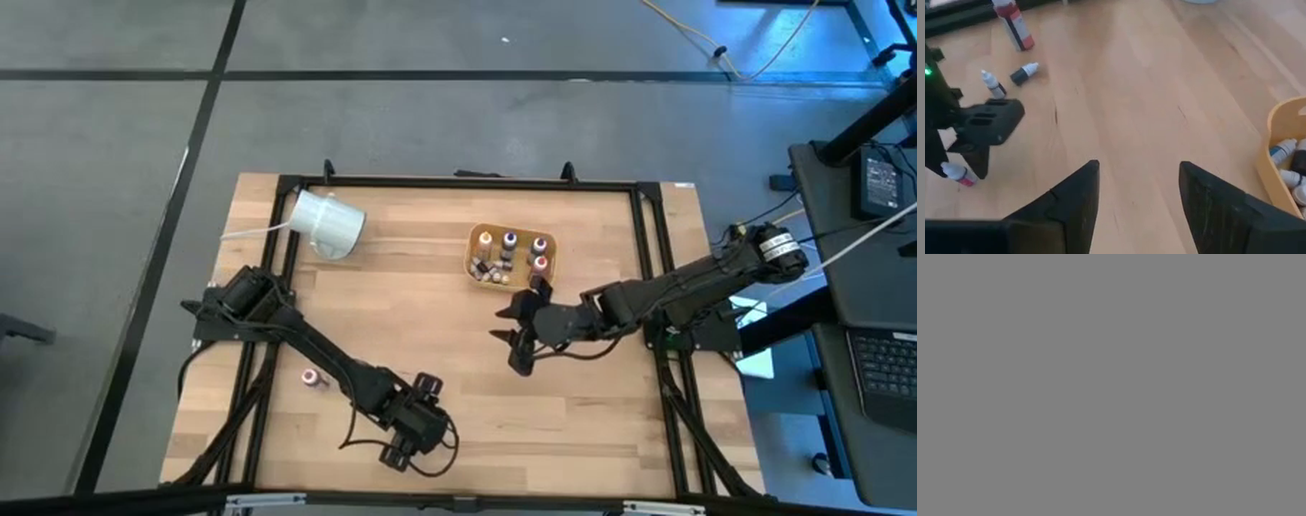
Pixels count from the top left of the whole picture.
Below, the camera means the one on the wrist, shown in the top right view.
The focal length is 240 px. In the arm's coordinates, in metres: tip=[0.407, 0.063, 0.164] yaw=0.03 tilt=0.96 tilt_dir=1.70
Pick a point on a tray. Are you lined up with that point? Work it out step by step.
Tray: at (1287, 121)
Going straight down, the gripper lands at: (1152, 244)
Offset right in the picture ≈ 0.148 m
Offset up in the picture ≈ 0.104 m
Picture right, in the arm's axes = (cos(yaw), sin(yaw)) = (cos(0.03), sin(0.03)) = (1.000, 0.030)
Picture up, in the arm's axes = (-sin(yaw), cos(yaw)) = (-0.030, 1.000)
Move = offset right · picture right + offset up · picture up = 0.148 · (1.000, 0.030) + 0.104 · (-0.030, 1.000) = (0.145, 0.108) m
New position = tip + move = (0.407, 0.063) + (0.145, 0.108) = (0.552, 0.171) m
Distance to move = √(0.145² + 0.108²) = 0.181 m
Lined up (within 0.02 m)? 0.181 ≥ 0.02, so no
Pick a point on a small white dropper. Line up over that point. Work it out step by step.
Small white dropper: at (991, 83)
Going straight down, the gripper lands at: (1152, 244)
Offset right in the picture ≈ -0.212 m
Offset up in the picture ≈ 0.212 m
Picture right, in the arm's axes = (cos(yaw), sin(yaw)) = (cos(0.03), sin(0.03)) = (1.000, 0.030)
Picture up, in the arm's axes = (-sin(yaw), cos(yaw)) = (-0.030, 1.000)
Move = offset right · picture right + offset up · picture up = -0.212 · (1.000, 0.030) + 0.212 · (-0.030, 1.000) = (-0.218, 0.206) m
New position = tip + move = (0.407, 0.063) + (-0.218, 0.206) = (0.189, 0.269) m
Distance to move = √((-0.218)² + 0.206²) = 0.300 m
Lined up already (within 0.02 m)? 0.300 ≥ 0.02, so no
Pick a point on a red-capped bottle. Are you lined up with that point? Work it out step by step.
Red-capped bottle: at (1014, 26)
Going straight down, the gripper lands at: (1152, 244)
Offset right in the picture ≈ -0.193 m
Offset up in the picture ≈ 0.317 m
Picture right, in the arm's axes = (cos(yaw), sin(yaw)) = (cos(0.03), sin(0.03)) = (1.000, 0.030)
Picture up, in the arm's axes = (-sin(yaw), cos(yaw)) = (-0.030, 1.000)
Move = offset right · picture right + offset up · picture up = -0.193 · (1.000, 0.030) + 0.317 · (-0.030, 1.000) = (-0.203, 0.311) m
New position = tip + move = (0.407, 0.063) + (-0.203, 0.311) = (0.204, 0.374) m
Distance to move = √((-0.203)² + 0.311²) = 0.371 m
Lined up (within 0.02 m)? 0.371 ≥ 0.02, so no
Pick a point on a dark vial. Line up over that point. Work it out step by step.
Dark vial: at (1023, 73)
Going straight down, the gripper lands at: (1152, 244)
Offset right in the picture ≈ -0.178 m
Offset up in the picture ≈ 0.244 m
Picture right, in the arm's axes = (cos(yaw), sin(yaw)) = (cos(0.03), sin(0.03)) = (1.000, 0.030)
Picture up, in the arm's axes = (-sin(yaw), cos(yaw)) = (-0.030, 1.000)
Move = offset right · picture right + offset up · picture up = -0.178 · (1.000, 0.030) + 0.244 · (-0.030, 1.000) = (-0.185, 0.239) m
New position = tip + move = (0.407, 0.063) + (-0.185, 0.239) = (0.222, 0.302) m
Distance to move = √((-0.185)² + 0.239²) = 0.302 m
Lined up already (within 0.02 m)? 0.302 ≥ 0.02, so no
